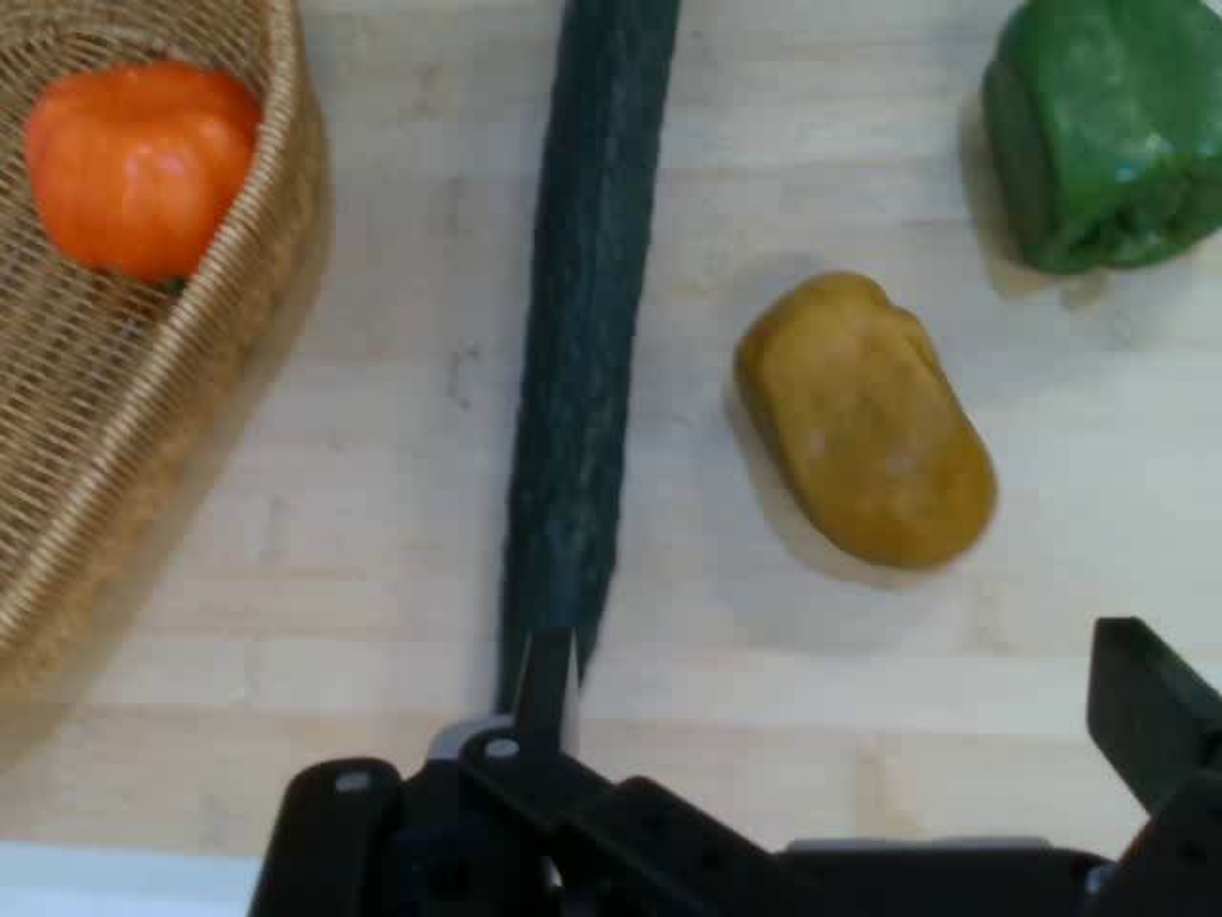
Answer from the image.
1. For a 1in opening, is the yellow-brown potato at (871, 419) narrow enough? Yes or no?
no
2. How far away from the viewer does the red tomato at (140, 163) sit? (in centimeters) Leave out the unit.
35.7
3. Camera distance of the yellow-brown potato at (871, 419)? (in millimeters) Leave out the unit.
330
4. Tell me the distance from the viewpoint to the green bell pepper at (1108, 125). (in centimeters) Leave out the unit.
32.6
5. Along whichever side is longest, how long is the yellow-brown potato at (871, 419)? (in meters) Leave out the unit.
0.091
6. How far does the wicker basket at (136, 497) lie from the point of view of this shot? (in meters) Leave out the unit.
0.362
